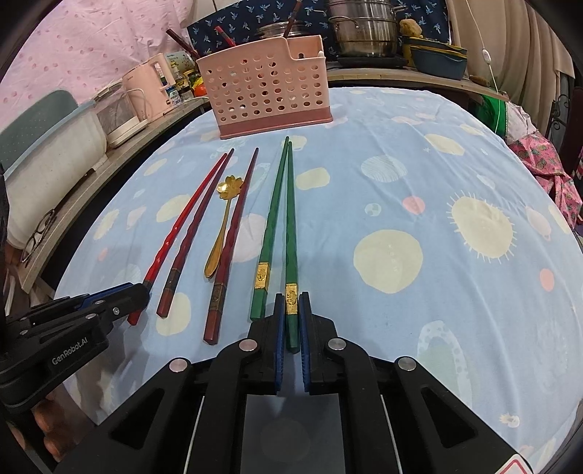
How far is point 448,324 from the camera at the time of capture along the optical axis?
10.0cm

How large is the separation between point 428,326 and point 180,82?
1244mm

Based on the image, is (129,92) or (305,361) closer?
(305,361)

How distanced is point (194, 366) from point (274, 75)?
0.338 meters

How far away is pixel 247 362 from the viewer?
71 mm

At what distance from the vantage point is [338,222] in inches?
6.49

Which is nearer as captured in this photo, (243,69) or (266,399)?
(266,399)

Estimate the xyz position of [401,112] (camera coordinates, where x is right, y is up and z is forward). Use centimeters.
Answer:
(18.1, 22.1, 29.9)

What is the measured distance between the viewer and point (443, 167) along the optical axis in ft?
0.605

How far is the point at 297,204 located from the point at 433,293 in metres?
0.125

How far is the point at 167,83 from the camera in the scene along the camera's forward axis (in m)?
0.592

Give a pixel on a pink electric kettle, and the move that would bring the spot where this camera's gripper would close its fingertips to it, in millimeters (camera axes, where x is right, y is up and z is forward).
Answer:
[149,91], offset (-507, 580, 407)

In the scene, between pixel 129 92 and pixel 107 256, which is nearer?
pixel 107 256

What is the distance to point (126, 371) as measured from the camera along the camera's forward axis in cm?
11.1

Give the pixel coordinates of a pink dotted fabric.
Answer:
(73, 47)

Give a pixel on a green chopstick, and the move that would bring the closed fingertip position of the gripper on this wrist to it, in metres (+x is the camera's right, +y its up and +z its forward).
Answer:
(290, 233), offset (-0.003, 0.045, 0.035)

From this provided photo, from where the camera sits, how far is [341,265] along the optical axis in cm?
14.1

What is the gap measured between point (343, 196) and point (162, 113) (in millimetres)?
808

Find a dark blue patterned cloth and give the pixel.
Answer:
[237, 18]

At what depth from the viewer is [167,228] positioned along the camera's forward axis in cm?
20.6

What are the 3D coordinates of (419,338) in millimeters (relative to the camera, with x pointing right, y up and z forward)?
(68, -50, 100)
